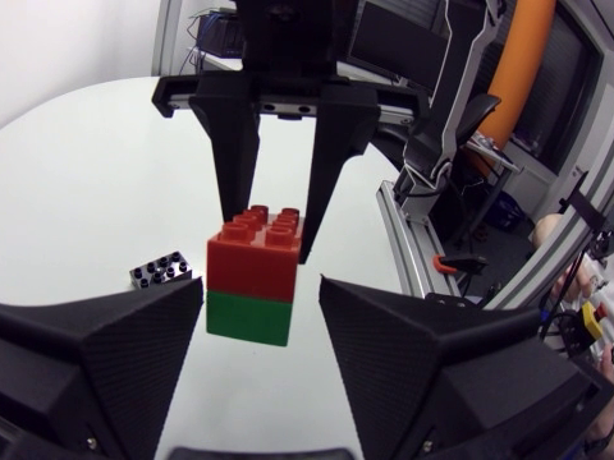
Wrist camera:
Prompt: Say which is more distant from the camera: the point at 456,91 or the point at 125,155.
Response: The point at 125,155 is the farther one.

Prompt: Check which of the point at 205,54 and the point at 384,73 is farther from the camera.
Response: The point at 384,73 is more distant.

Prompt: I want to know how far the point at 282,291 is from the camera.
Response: Approximately 9.7 centimetres.

